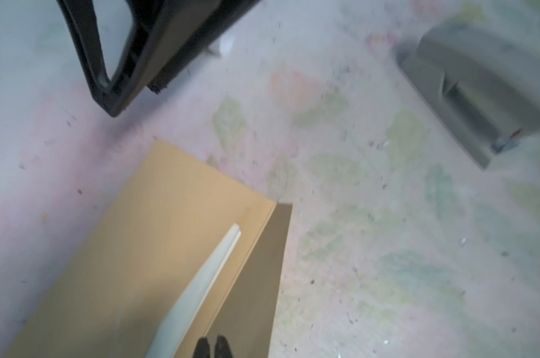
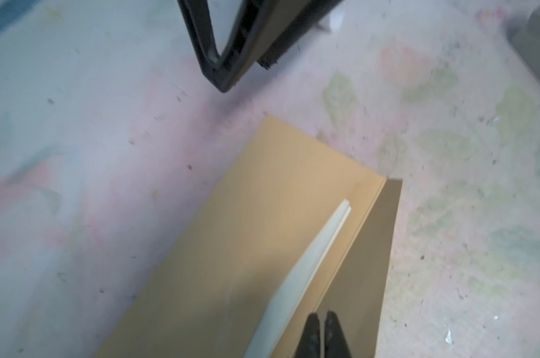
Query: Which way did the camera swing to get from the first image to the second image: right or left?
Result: left
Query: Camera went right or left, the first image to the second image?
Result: left
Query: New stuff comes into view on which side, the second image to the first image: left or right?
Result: right
